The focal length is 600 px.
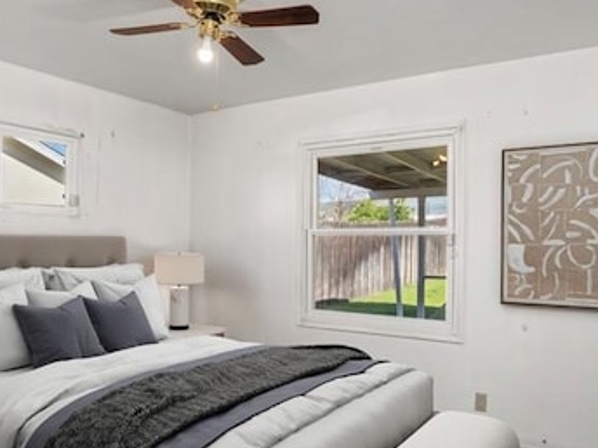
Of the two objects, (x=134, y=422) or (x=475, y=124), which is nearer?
(x=134, y=422)

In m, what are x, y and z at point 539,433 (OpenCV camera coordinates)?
(1.46, 1.27, 3.53)

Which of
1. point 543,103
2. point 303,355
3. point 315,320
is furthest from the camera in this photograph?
point 315,320

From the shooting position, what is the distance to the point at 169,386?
2.37 m

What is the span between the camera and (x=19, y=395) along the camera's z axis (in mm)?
2359

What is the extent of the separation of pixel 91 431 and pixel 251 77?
2.75m

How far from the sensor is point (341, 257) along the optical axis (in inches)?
175

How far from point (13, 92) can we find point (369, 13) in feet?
7.76

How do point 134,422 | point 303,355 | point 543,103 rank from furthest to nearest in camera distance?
1. point 543,103
2. point 303,355
3. point 134,422

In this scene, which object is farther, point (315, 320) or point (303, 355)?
point (315, 320)

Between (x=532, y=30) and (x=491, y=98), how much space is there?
2.01ft

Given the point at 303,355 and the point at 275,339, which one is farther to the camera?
the point at 275,339

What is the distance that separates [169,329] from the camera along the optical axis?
443 cm

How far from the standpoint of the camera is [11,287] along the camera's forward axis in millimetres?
3229

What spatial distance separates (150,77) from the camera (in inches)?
162

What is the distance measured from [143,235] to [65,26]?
73.8 inches

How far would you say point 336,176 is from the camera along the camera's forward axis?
4.51 meters

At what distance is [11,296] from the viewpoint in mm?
3122

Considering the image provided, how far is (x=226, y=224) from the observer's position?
4.95 meters

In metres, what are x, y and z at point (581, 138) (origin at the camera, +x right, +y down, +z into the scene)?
(1.65, -0.50, 3.47)

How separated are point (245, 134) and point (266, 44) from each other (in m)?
1.45

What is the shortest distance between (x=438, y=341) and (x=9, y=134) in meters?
3.11

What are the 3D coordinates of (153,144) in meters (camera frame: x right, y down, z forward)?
(-1.17, -0.63, 4.86)
